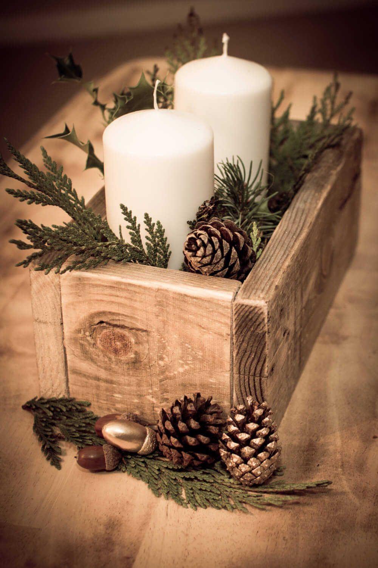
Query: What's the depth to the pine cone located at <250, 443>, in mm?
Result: 628 millimetres
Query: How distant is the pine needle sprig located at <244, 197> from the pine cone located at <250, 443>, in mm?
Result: 177 millimetres
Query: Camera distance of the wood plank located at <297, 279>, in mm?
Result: 682 millimetres
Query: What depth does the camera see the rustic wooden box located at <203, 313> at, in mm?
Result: 629 millimetres
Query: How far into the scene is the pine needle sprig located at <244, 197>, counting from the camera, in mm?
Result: 712 millimetres
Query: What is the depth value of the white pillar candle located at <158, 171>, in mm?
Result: 646 millimetres
